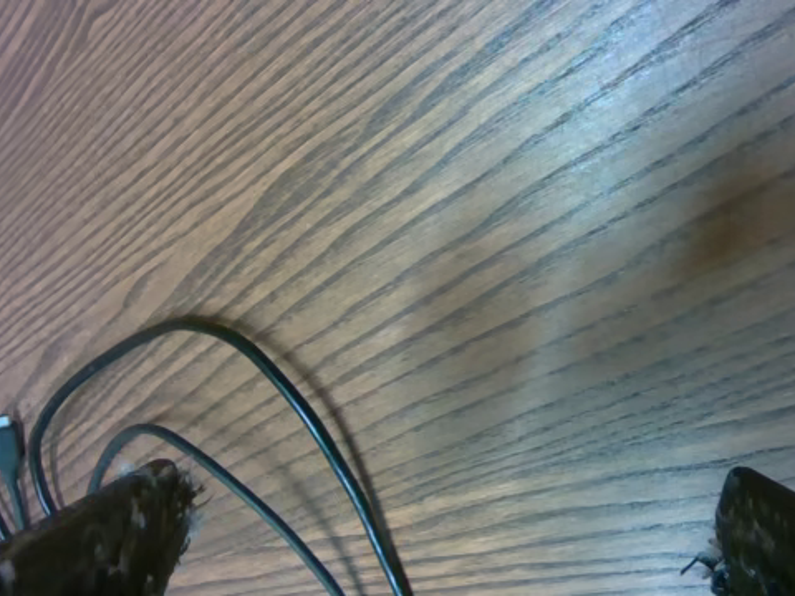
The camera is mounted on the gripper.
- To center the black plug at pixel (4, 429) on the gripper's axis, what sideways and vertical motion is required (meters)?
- Move the gripper 0.232m to the left and 0.102m down.
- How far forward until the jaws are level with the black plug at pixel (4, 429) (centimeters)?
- Looks like 14.3cm.
